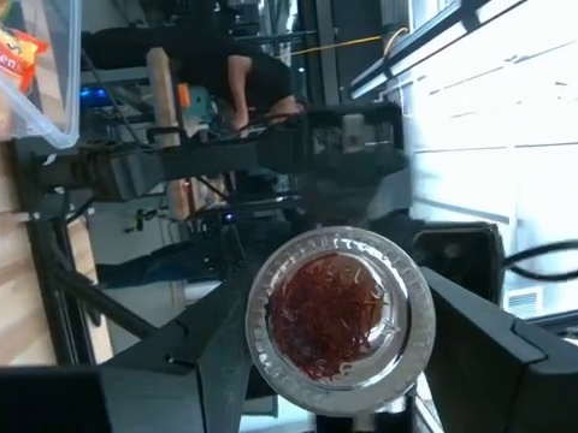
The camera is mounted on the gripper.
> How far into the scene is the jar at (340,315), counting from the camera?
0.08 m
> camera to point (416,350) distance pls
0.08 m
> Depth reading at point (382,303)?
0.08 m
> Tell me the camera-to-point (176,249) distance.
2.28 m
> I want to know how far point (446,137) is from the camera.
3.96 m
